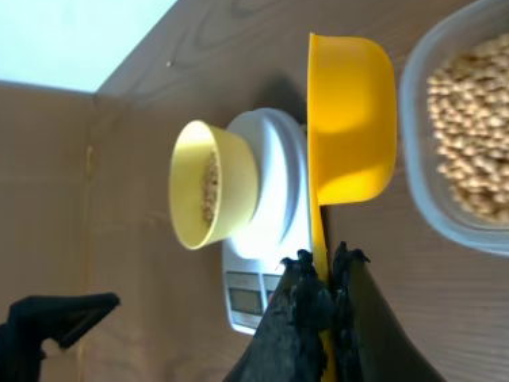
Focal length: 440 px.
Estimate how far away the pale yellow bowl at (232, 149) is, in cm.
38.6
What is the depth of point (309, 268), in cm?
9.0
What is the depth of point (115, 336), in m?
0.81
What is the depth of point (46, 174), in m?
1.00
